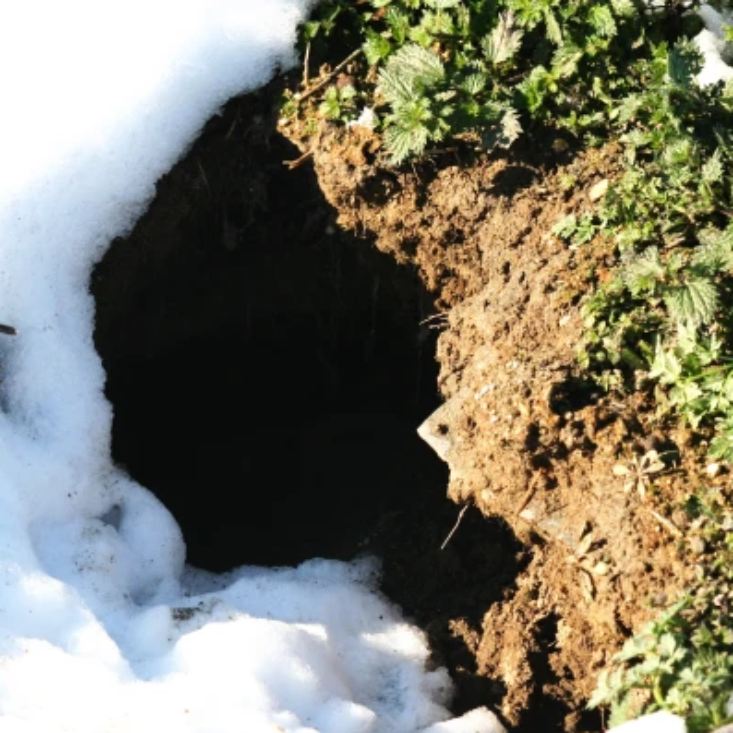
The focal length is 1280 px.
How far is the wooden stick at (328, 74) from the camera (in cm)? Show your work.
Opposite edges: (298, 103), (361, 46)
True size: about 27.8 cm
Size in the image = sqrt((361 - 298)^2 + (103 - 46)^2) = 85 px
Depth = focal length * true size / size in the image = 1280 * 27.8 / 85 = 418.6 cm
